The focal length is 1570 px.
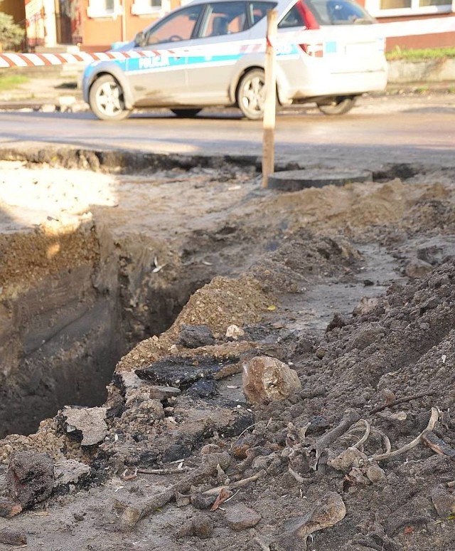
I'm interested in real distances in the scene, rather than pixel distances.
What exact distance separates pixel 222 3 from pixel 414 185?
1192cm

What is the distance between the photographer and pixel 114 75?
1030 inches

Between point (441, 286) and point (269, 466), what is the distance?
238cm

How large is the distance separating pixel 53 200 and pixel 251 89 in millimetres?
10899

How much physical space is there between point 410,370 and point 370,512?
1.68 m

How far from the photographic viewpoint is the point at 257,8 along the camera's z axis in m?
24.8

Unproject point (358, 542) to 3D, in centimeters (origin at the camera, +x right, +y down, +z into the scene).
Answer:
(39, 80, 471)

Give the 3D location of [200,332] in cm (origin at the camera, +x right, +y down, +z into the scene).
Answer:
(-16, 33, 914)

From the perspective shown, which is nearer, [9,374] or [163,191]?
[9,374]

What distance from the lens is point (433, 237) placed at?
12.1 m

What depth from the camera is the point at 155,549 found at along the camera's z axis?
5.18 m

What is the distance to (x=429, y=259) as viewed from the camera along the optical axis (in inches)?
434

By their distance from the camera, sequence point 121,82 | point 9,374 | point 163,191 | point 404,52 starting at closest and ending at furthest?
point 9,374, point 163,191, point 121,82, point 404,52

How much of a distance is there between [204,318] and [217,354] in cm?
106

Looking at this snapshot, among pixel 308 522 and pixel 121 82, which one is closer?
pixel 308 522

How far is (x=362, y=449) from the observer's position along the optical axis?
17.8 feet

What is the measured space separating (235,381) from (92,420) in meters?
0.88

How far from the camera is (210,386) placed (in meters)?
7.83

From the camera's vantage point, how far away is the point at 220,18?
25406 millimetres

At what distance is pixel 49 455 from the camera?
672cm

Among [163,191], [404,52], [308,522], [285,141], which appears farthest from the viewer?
[404,52]

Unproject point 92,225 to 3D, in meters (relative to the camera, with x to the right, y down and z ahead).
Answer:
(-1.02, -0.38, 11.82)

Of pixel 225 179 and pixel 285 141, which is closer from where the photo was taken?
pixel 225 179
